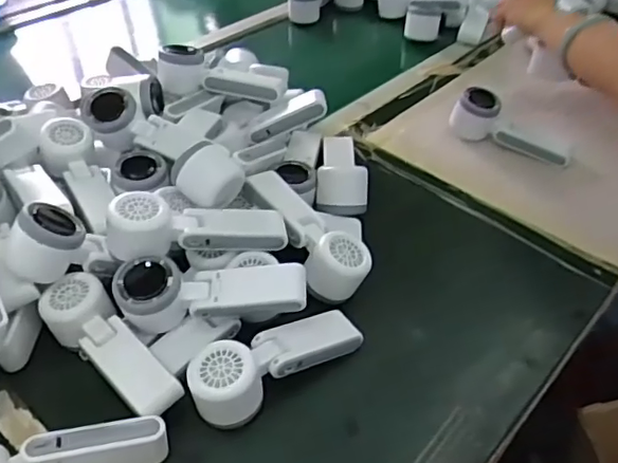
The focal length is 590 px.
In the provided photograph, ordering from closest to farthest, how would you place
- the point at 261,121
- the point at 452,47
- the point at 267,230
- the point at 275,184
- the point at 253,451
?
the point at 253,451 → the point at 267,230 → the point at 275,184 → the point at 261,121 → the point at 452,47

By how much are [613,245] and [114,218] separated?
563 mm

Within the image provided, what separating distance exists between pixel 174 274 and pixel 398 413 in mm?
231

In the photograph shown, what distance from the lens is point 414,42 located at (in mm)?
1055

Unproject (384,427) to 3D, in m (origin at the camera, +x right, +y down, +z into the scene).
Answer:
(0.064, 0.167, 0.505)

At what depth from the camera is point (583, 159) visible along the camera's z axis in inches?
31.10

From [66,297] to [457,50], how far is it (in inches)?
29.85

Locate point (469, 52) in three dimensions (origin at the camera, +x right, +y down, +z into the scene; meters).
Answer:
(0.271, -0.303, 1.003)

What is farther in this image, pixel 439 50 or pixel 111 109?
pixel 439 50

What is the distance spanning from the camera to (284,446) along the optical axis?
493mm

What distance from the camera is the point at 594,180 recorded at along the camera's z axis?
0.774m

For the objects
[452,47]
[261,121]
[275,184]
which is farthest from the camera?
[452,47]

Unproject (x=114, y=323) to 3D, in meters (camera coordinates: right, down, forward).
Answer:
(-0.172, 0.082, 0.526)

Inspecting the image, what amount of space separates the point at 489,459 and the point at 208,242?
1.016ft

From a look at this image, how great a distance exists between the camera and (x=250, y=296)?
52.0cm

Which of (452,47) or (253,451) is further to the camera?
(452,47)

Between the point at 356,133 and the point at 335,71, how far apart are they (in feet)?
1.430

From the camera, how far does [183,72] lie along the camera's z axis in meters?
0.751

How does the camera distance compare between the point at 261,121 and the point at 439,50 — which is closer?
the point at 261,121

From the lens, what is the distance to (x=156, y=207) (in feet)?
1.805

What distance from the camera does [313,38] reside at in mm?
1215

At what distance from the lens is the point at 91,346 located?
0.510m

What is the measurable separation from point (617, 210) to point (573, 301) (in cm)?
19.8
